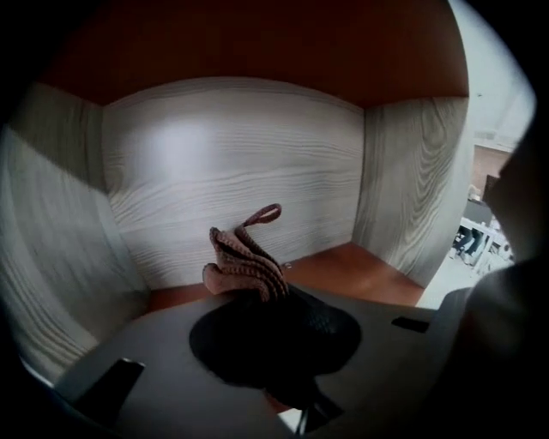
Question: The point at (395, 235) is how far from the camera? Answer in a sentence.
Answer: In camera coordinates, the point at (395, 235) has a depth of 292 mm.

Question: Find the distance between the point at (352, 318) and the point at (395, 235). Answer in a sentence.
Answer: The segment joining the point at (352, 318) and the point at (395, 235) has a length of 396 mm.

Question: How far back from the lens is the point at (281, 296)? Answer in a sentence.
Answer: The image puts the point at (281, 296) at a depth of 85 mm.

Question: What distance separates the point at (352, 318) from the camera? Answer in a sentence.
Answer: Relative to the camera, the point at (352, 318) sits at a depth of 46 mm.

